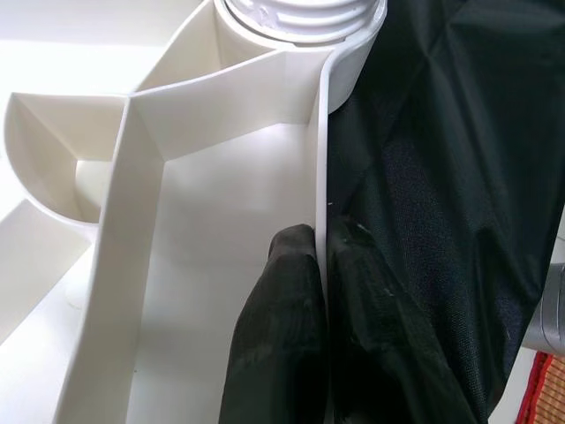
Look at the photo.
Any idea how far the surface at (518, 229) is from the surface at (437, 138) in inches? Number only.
2.0
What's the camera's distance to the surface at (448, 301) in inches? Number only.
5.2
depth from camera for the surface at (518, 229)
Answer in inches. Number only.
5.6
